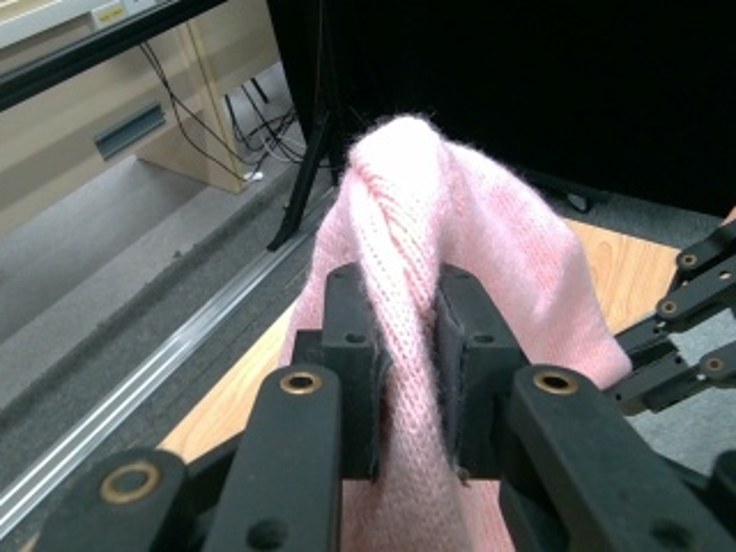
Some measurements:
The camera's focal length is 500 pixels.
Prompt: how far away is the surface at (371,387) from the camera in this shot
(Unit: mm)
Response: 79 millimeters

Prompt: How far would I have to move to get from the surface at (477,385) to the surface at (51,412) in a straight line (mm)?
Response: 1329 millimeters

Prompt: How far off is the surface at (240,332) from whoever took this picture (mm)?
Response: 1253 millimeters

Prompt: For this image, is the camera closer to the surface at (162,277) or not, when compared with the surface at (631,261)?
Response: no

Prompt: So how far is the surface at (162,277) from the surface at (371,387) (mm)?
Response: 1463 millimeters

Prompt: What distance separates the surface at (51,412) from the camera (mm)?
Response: 1128 millimeters

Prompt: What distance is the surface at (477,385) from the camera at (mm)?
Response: 79 millimeters

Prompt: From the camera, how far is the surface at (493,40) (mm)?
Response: 1250 millimeters

